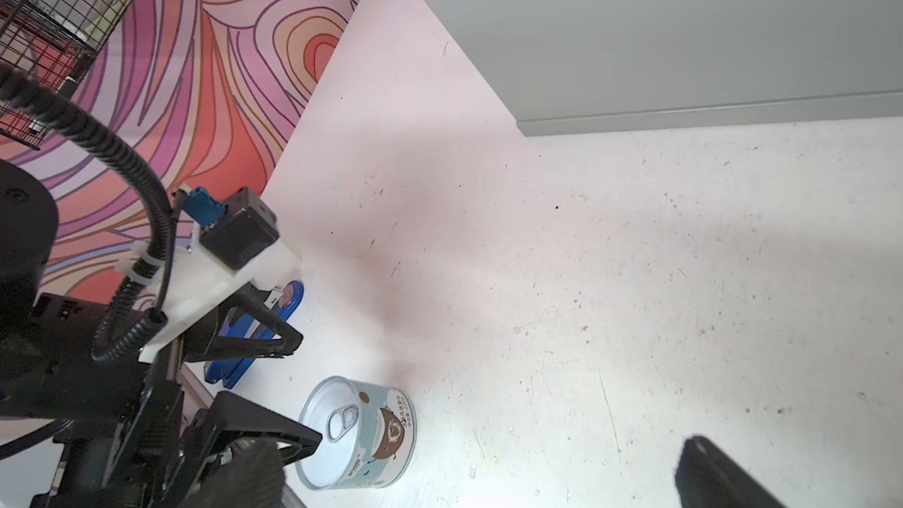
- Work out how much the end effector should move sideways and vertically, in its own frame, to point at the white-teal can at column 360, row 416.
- 8.4cm left / 17.0cm down.
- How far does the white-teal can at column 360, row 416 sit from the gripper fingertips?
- 24.4cm.
